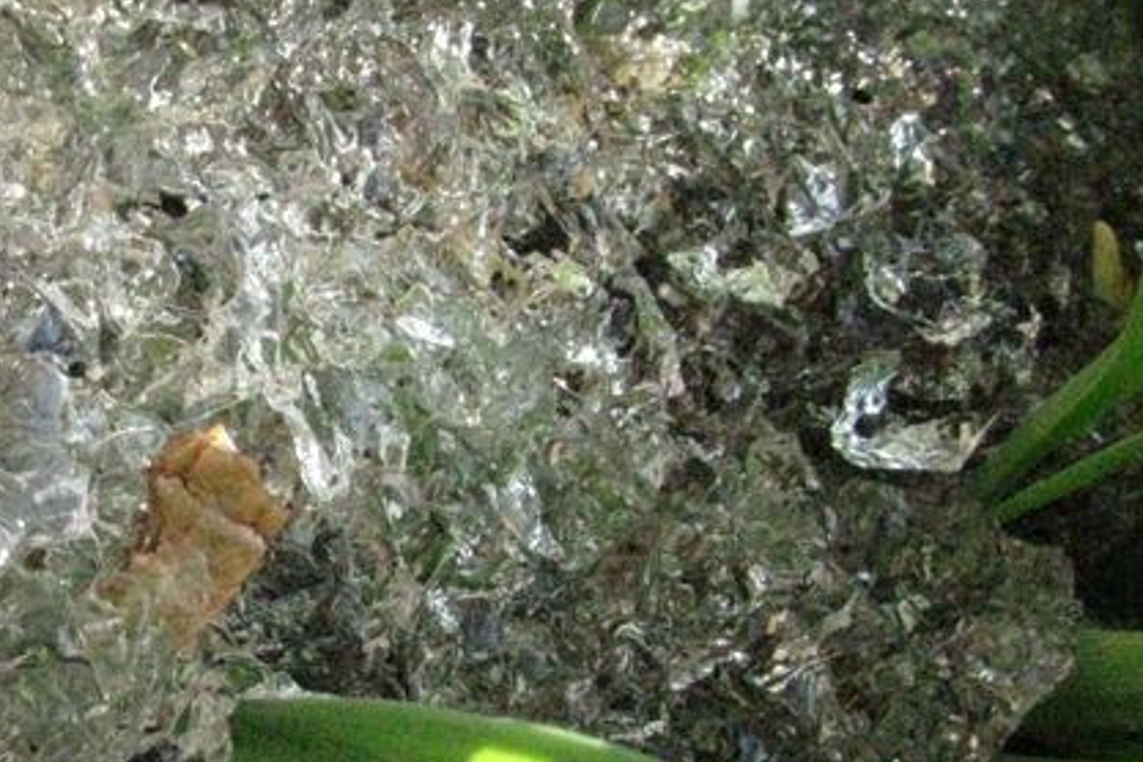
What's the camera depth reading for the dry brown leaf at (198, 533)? Approx. 65.9 cm.
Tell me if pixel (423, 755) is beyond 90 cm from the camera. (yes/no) No.
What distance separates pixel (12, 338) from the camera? Approx. 65.9 cm.
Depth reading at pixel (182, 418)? Approx. 67.1 cm.
